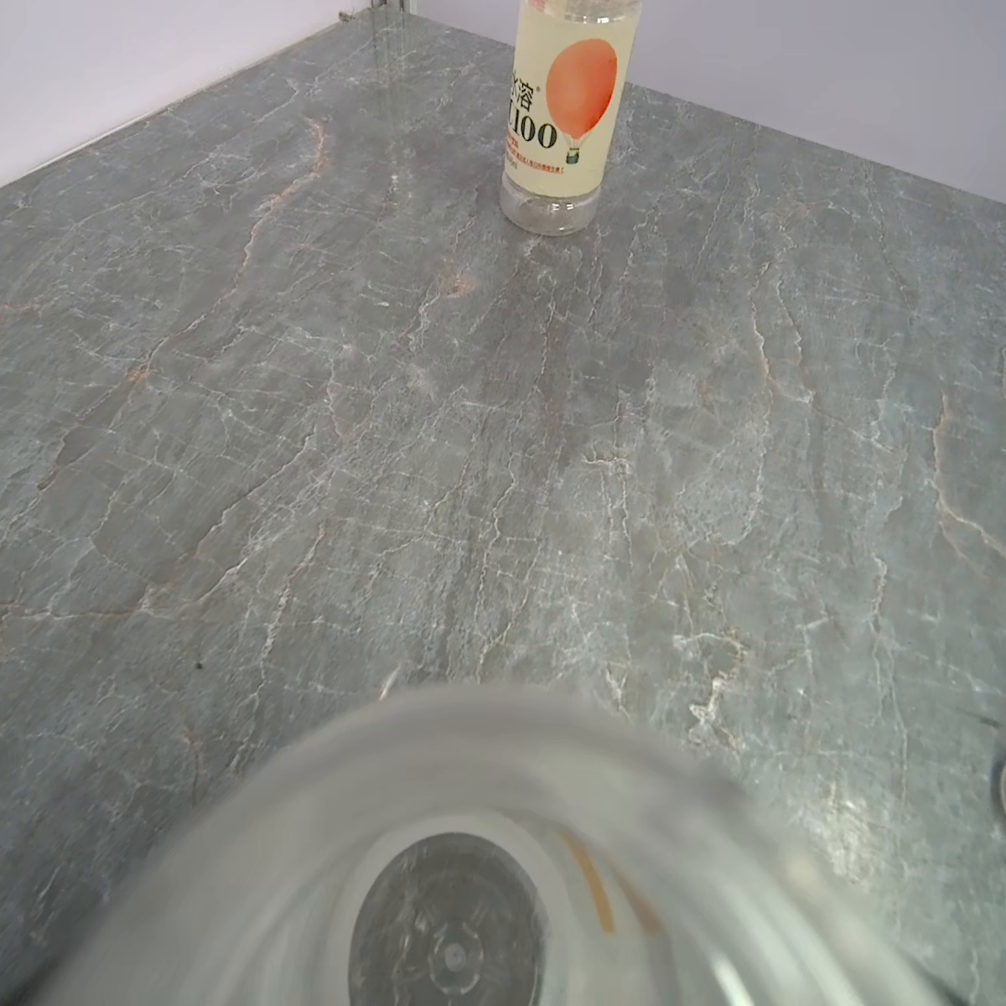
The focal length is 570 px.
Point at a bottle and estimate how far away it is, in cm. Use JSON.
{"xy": [574, 36], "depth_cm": 28.4}
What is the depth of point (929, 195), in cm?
41.0
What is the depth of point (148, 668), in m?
0.21
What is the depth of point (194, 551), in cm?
23.5
